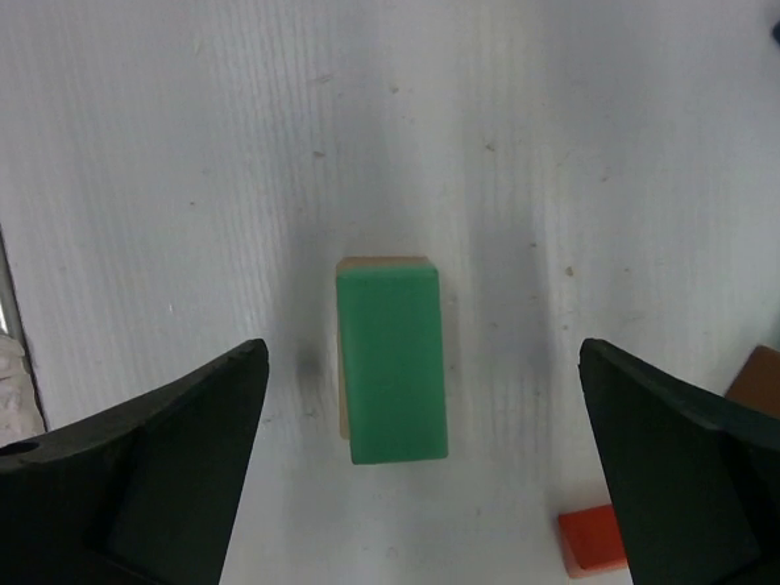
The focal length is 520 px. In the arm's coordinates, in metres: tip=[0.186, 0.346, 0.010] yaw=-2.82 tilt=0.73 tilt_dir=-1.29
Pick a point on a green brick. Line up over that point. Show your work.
Green brick: pixel (388, 302)
Where the gripper would land: (427, 337)
Offset right in the picture ≈ -0.011 m
Offset up in the picture ≈ 0.010 m
Picture right, in the arm's axes = (cos(yaw), sin(yaw)) = (cos(-2.82), sin(-2.82)) = (-0.949, -0.316)
Picture up, in the arm's axes = (-sin(yaw), cos(yaw)) = (0.316, -0.949)
Move = offset right · picture right + offset up · picture up = -0.011 · (-0.949, -0.316) + 0.010 · (0.316, -0.949) = (0.014, -0.006) m
Target = tip + move = (0.186, 0.346) + (0.014, -0.006) = (0.200, 0.340) m
Length of the move = √(0.014² + (-0.006)²) = 0.015 m
Lined up before the move (within 0.02 m)? 0.015 < 0.02, so yes
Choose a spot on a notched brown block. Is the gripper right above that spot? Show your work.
Notched brown block: pixel (778, 386)
Where the gripper would land: (427, 337)
Offset right in the picture ≈ 0.115 m
Offset up in the picture ≈ -0.021 m
Picture right, in the arm's axes = (cos(yaw), sin(yaw)) = (cos(-2.82), sin(-2.82)) = (-0.949, -0.316)
Picture up, in the arm's axes = (-sin(yaw), cos(yaw)) = (0.316, -0.949)
Move = offset right · picture right + offset up · picture up = 0.115 · (-0.949, -0.316) + (-0.021) · (0.316, -0.949) = (-0.116, -0.016) m
Target = tip + move = (0.186, 0.346) + (-0.116, -0.016) = (0.070, 0.330) m
Length of the move = √((-0.116)² + (-0.016)²) = 0.117 m
Lined up (within 0.02 m)? 0.117 ≥ 0.02, so no
